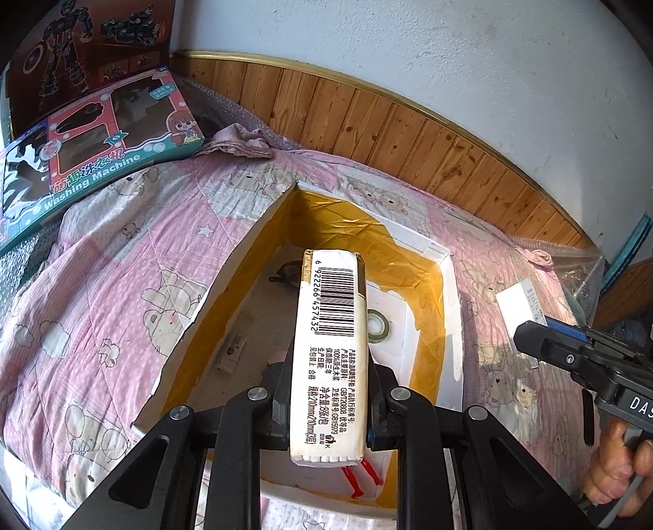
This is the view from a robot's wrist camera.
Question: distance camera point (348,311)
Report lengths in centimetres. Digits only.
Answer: 8.5

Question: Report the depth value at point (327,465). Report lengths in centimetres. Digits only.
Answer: 6.4

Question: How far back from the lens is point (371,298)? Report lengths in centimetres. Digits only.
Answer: 38.2

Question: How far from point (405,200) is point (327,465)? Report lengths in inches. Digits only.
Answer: 25.3

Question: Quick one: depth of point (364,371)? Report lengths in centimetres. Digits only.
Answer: 7.6

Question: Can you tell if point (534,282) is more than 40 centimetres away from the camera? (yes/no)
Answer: yes

